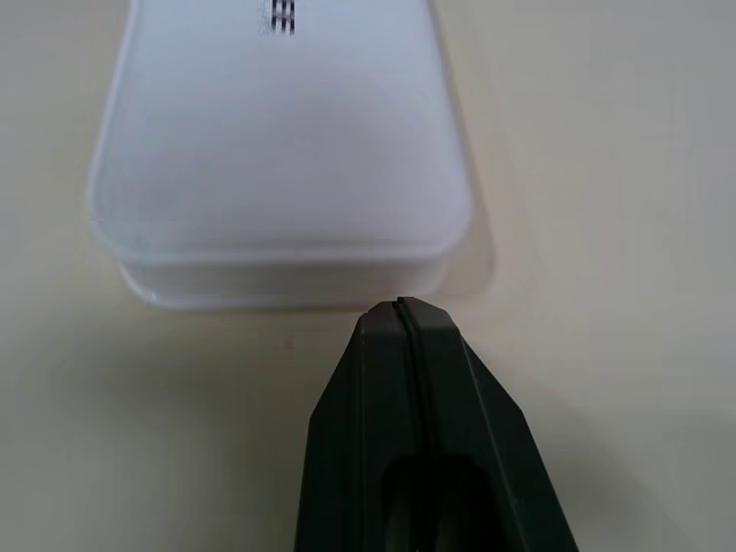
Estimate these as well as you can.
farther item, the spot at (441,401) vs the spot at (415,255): The spot at (415,255).
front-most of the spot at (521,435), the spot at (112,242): The spot at (521,435).
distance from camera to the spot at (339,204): 9.3 centimeters.
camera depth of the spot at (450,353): 6.8 centimeters.
